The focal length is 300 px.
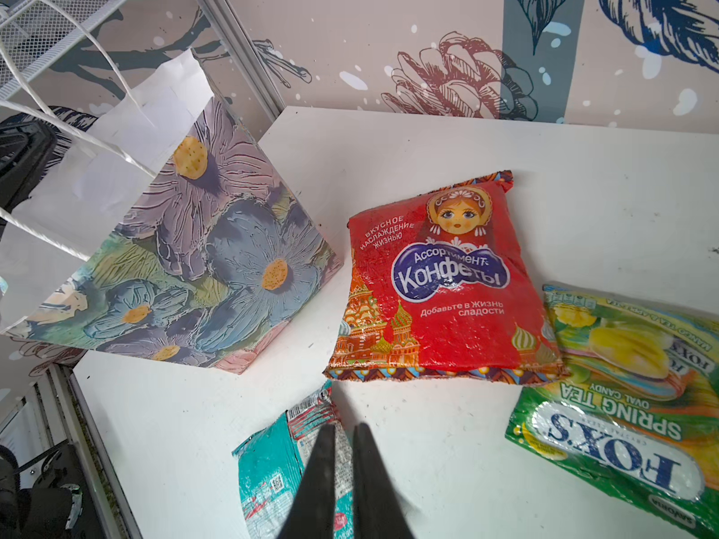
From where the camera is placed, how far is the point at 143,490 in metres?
0.39

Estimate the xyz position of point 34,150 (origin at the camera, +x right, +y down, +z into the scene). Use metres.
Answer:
(-0.251, -0.085, 0.217)

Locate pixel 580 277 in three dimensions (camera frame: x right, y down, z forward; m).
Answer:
(0.230, 0.008, 0.332)

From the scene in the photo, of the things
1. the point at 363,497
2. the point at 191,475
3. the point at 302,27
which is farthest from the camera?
the point at 302,27

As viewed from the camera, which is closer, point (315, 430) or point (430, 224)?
point (315, 430)

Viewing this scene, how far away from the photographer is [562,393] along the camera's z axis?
0.27 metres

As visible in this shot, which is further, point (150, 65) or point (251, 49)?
point (251, 49)

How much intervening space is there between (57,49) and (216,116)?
0.44 m

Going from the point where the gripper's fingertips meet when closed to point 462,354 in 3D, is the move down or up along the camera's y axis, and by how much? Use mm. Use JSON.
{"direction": "down", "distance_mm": 22}

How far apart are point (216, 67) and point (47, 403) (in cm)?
71.6

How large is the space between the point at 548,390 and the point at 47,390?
0.82 m

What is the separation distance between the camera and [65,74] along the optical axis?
1.567 ft

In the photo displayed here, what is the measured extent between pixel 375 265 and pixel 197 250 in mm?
190

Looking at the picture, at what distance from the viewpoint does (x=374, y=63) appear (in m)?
0.54

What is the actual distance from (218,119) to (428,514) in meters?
0.36

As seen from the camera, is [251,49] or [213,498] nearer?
[213,498]

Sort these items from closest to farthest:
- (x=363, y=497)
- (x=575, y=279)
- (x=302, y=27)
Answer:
1. (x=363, y=497)
2. (x=575, y=279)
3. (x=302, y=27)

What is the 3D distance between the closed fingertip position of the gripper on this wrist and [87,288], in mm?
224

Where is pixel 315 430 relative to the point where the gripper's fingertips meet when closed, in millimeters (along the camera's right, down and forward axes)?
(-41, 104, 213)

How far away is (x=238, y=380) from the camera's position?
0.41 m

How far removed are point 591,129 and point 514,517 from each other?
0.43 metres

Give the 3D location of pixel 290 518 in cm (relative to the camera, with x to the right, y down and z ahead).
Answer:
(-1.4, 4.7, 6.1)

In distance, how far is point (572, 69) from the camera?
0.40 m

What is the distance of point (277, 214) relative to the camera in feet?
0.99

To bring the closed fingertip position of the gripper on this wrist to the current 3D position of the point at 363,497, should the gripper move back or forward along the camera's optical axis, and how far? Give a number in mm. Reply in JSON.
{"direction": "back", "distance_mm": 28}

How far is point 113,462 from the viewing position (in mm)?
424

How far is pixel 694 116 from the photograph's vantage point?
36.6 cm
